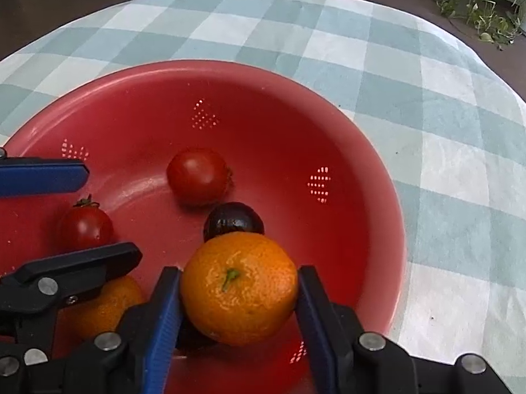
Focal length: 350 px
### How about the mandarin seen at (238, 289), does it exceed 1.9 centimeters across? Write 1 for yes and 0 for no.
1

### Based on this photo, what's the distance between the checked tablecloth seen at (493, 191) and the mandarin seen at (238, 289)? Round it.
The direct distance between the checked tablecloth seen at (493, 191) and the mandarin seen at (238, 289) works out to 20 centimeters.

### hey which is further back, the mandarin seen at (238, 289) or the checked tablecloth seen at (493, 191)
Checking the mandarin seen at (238, 289) against the checked tablecloth seen at (493, 191), the farther from the camera turns out to be the checked tablecloth.

